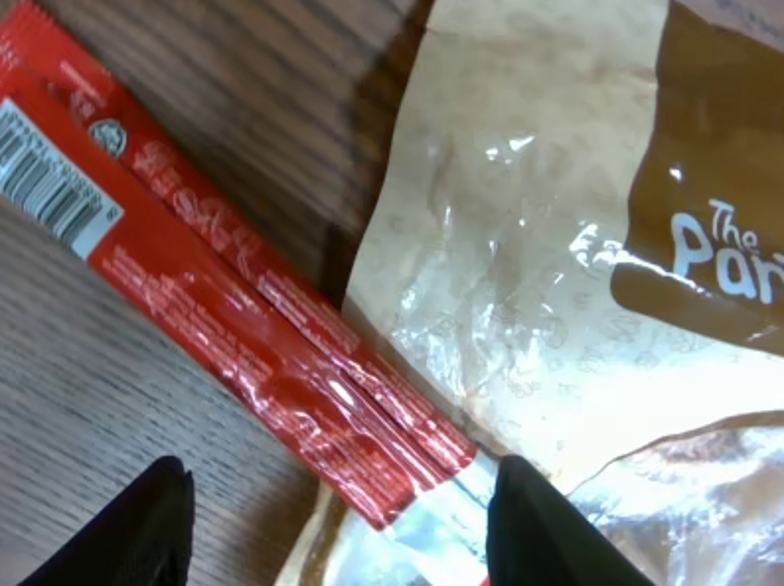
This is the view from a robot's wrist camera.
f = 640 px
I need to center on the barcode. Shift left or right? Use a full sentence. With the gripper as reference, the barcode sits to the left.
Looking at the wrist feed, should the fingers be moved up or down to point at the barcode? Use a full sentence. To line up on the barcode, the camera view shows the gripper should go up.
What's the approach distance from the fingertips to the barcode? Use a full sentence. The approach-axis offset between the TCP and the barcode is 0.049 meters.
